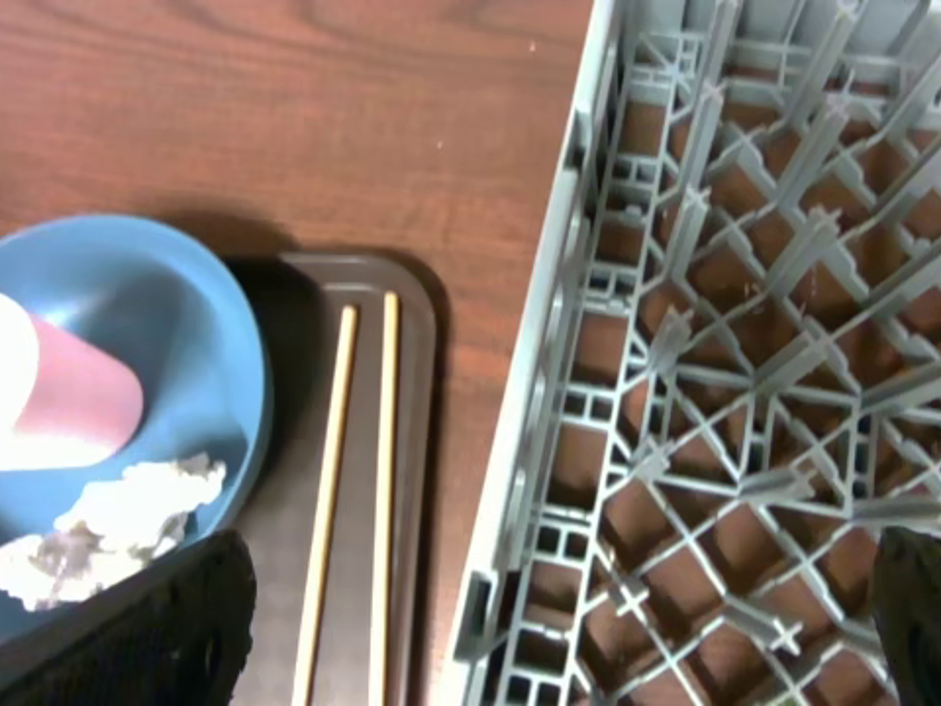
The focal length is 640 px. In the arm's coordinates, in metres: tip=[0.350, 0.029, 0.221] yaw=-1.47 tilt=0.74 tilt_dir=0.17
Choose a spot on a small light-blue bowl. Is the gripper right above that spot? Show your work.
Small light-blue bowl: at (112, 275)
Where the gripper would land: (578, 562)
Offset right in the image ≈ -0.253 m
Offset up in the image ≈ 0.146 m
Image right, in the arm's axes = (cos(yaw), sin(yaw)) = (cos(-1.47), sin(-1.47)) = (0.101, -0.995)
Image up, in the arm's axes = (-sin(yaw), cos(yaw)) = (0.995, 0.101)
Move = offset right * image right + offset up * image up = -0.253 * (0.101, -0.995) + 0.146 * (0.995, 0.101) = (0.120, 0.266) m
Target = tip + move = (0.350, 0.029) + (0.120, 0.266) = (0.470, 0.295) m
Distance to move = sqrt(0.120^2 + 0.266^2) = 0.292 m
Lined up (within 0.02 m)? 0.292 >= 0.02, so no
